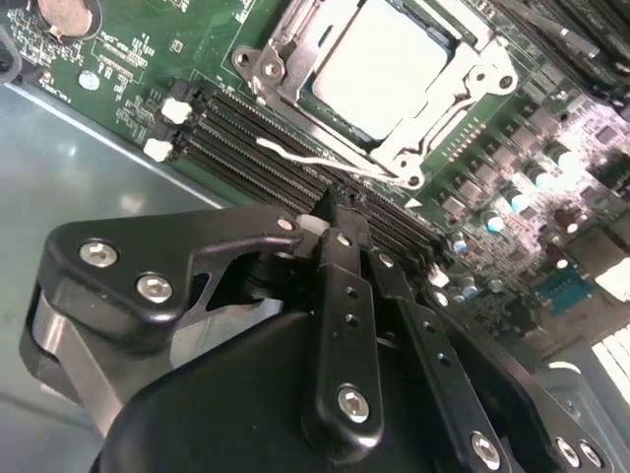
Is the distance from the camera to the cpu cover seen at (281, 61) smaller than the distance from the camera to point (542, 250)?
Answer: yes
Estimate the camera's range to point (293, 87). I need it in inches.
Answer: about 6.4 inches
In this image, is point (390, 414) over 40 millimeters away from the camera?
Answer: yes
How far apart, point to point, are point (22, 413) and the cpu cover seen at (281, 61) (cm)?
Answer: about 25.6 centimeters
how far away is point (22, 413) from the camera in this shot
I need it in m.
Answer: about 0.236 meters
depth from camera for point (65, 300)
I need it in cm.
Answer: about 6.7 centimeters
